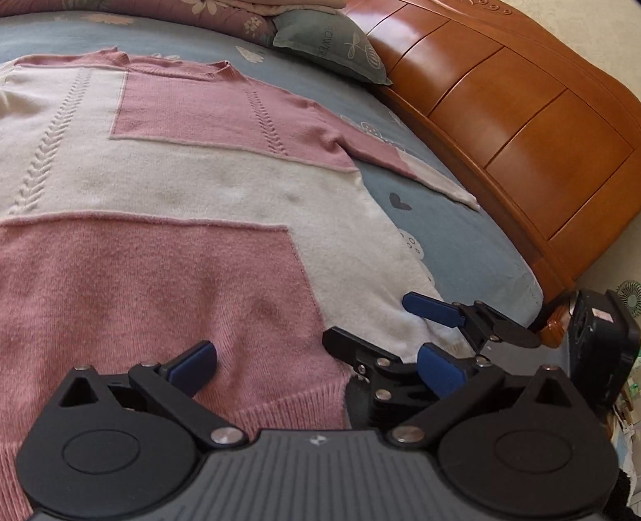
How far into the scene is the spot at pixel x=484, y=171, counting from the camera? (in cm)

around 71.6 centimetres

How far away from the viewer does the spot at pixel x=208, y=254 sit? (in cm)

around 18.1 centimetres

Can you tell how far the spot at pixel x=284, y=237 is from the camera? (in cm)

around 23.0 centimetres

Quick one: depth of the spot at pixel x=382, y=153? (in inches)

around 19.8 inches

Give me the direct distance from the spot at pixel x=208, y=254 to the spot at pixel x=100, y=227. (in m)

around 0.071 metres

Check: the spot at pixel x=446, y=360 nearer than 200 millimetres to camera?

yes

